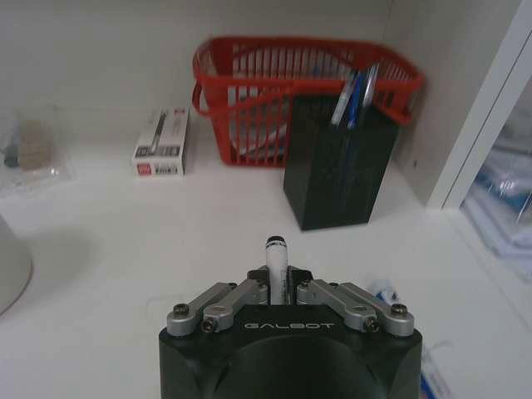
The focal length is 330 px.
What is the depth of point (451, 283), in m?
0.27
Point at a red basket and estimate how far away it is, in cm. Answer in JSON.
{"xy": [235, 91], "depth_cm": 32.4}
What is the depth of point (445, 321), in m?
0.25
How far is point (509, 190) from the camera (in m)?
0.33
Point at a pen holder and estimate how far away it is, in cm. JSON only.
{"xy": [337, 164], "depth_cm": 27.3}
